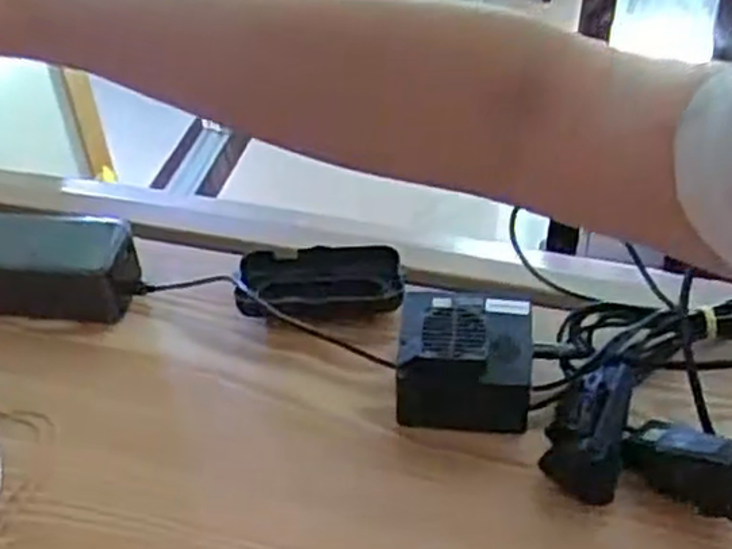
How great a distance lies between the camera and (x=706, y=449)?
0.475 metres

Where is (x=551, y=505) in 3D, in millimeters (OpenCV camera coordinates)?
(101, 125, 503)

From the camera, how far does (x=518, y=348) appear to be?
0.546 meters

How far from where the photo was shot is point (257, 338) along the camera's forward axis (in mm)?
603

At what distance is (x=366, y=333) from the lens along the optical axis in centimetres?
59.8

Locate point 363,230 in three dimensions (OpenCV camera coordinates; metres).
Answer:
(-0.002, -0.034, 0.705)

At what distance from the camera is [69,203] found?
744 mm

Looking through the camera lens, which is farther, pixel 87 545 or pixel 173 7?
pixel 87 545

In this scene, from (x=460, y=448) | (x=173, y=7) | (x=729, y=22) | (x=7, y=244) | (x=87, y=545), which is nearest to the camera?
(x=173, y=7)

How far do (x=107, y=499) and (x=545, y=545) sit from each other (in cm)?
24.3

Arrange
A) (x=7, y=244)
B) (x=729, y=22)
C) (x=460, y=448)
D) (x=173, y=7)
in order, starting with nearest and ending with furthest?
(x=173, y=7) < (x=460, y=448) < (x=7, y=244) < (x=729, y=22)

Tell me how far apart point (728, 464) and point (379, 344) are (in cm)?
22.5

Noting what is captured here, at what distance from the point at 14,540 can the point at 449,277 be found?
325mm

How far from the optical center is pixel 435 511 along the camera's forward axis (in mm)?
504

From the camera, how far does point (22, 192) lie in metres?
0.754

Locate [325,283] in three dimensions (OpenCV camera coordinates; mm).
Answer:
(-27, 6, 619)

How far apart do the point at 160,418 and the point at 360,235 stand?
22.2 cm

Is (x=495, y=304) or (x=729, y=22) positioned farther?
(x=729, y=22)

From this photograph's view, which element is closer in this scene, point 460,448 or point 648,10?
point 460,448

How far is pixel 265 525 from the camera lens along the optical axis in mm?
498

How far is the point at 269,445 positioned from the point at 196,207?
24.6 cm

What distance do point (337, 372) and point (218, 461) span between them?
0.096 m

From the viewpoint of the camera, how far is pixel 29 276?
1.987 ft
